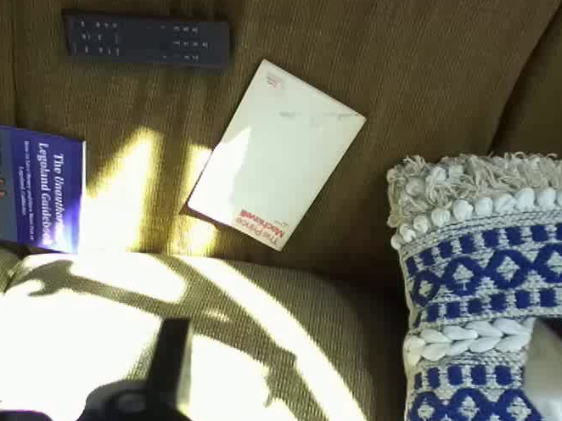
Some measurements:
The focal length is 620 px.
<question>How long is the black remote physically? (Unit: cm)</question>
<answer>around 17.0 cm</answer>
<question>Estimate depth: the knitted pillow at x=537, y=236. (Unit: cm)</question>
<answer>around 58.1 cm</answer>
